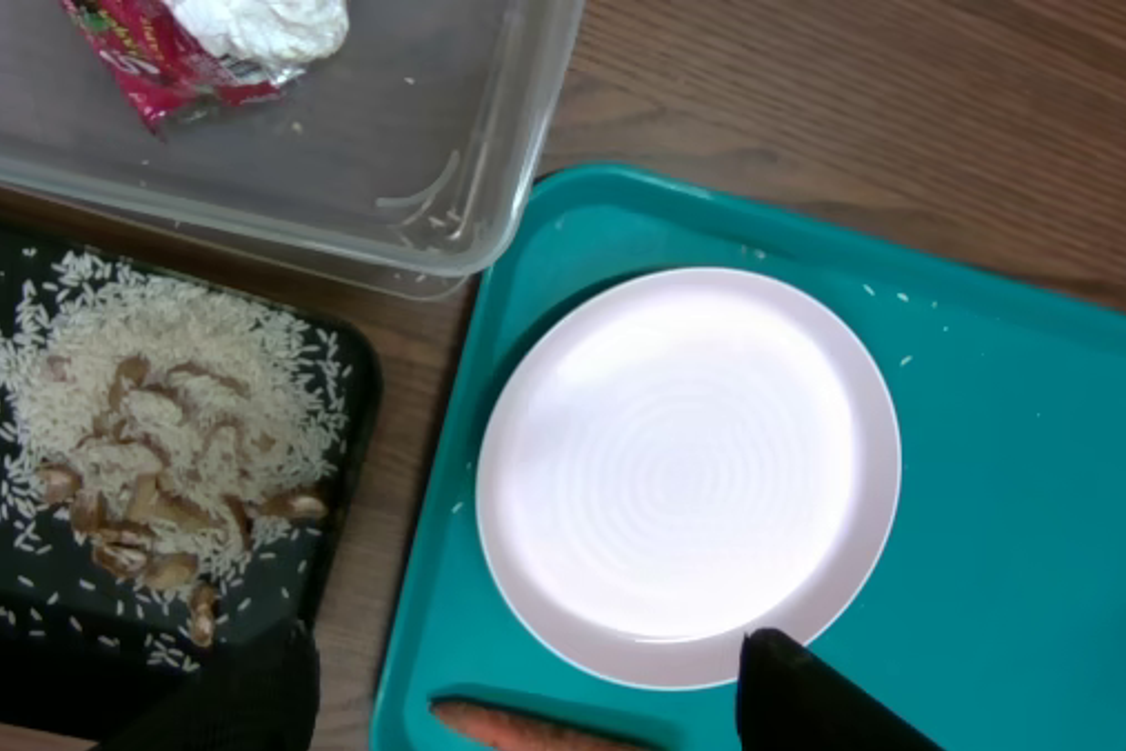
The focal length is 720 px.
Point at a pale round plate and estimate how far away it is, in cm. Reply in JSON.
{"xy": [689, 489], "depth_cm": 32.1}
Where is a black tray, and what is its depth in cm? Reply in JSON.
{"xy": [67, 685], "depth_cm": 30.9}
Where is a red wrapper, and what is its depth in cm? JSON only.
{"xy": [181, 81], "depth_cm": 23.8}
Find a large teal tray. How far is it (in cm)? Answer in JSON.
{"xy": [1033, 632], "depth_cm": 36.4}
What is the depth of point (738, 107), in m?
0.303
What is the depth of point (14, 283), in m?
0.279
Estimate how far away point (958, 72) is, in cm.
31.2
